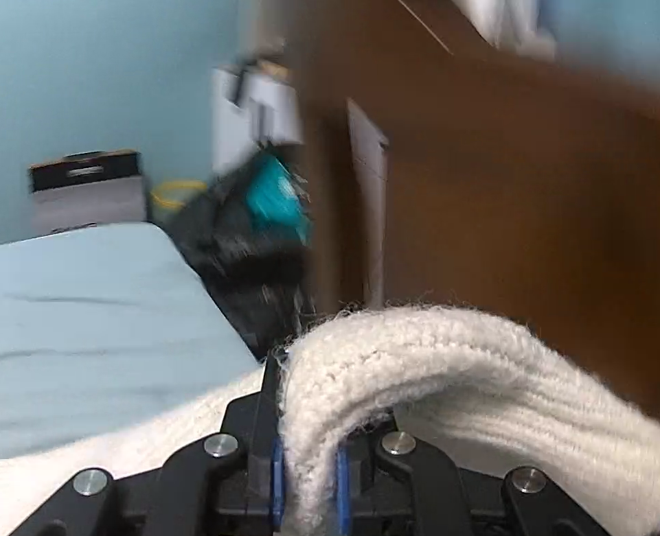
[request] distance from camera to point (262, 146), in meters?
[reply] 1.094 m from the camera.
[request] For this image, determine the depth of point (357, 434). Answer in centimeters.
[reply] It's 8.6 cm away.
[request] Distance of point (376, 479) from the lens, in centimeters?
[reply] About 7.5 cm.
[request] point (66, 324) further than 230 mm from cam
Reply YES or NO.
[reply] YES
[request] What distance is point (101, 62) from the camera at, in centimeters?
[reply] The camera is 119.2 cm from point (101, 62).
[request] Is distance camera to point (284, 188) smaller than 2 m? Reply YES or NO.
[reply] YES
